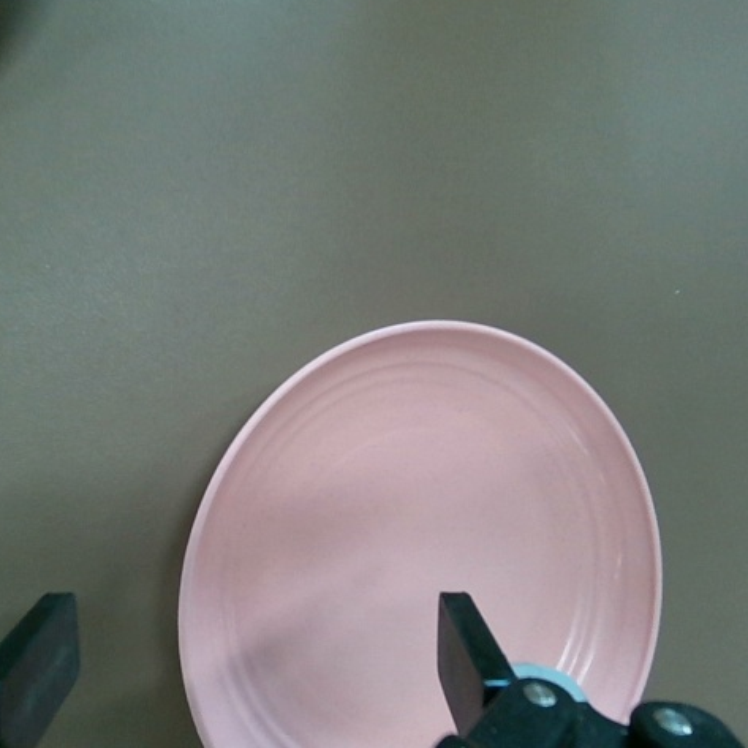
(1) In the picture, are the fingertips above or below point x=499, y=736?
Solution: above
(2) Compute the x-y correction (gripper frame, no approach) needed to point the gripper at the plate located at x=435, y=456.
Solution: right by 6.7 cm, then up by 2.2 cm
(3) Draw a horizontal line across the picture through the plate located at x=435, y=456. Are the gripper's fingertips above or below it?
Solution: below
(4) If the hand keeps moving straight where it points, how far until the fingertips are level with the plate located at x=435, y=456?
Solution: around 8.8 cm
